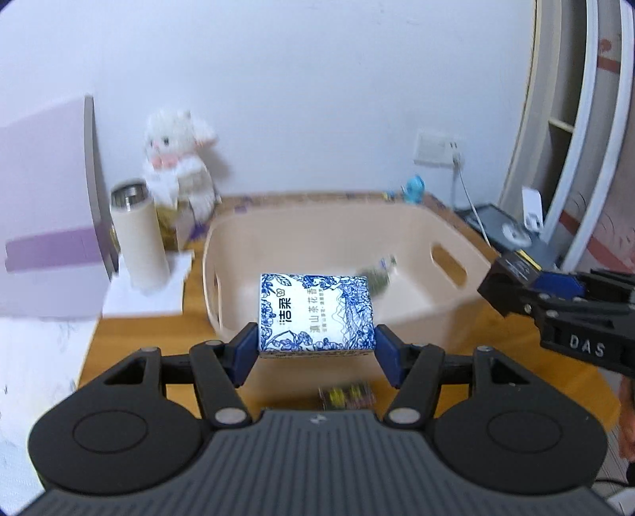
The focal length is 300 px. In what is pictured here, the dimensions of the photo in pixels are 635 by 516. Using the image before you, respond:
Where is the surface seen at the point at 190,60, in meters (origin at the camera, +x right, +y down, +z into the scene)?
(-0.268, -0.415, 0.474)

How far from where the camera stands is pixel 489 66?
1.962 ft

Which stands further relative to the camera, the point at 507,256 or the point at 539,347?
the point at 539,347

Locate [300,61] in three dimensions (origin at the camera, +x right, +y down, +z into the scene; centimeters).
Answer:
(-3.9, -42.4, 53.5)

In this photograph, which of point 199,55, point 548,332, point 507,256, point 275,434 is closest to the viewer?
point 275,434

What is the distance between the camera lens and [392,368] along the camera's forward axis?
0.373 feet

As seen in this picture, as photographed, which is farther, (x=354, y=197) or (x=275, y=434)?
(x=354, y=197)

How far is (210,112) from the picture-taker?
55.6 cm

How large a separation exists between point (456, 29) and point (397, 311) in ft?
2.362

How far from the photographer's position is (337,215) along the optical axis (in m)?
0.398

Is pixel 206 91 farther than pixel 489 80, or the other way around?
pixel 489 80

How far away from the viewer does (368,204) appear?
1.322 feet

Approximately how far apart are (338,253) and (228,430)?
1.251 feet

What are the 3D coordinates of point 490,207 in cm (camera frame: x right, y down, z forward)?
(56.0, -16.8, 83.8)

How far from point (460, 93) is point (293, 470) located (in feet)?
2.825

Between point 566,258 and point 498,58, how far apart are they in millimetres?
614

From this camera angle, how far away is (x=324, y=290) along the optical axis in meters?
0.159

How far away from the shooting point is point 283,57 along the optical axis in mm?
521

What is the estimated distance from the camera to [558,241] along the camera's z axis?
706 millimetres

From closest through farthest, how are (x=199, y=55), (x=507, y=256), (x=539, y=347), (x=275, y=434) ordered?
(x=275, y=434)
(x=507, y=256)
(x=539, y=347)
(x=199, y=55)

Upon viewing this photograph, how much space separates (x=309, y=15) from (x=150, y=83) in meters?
0.369

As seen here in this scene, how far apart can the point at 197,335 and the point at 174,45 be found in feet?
1.871

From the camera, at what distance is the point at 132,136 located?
53.1cm
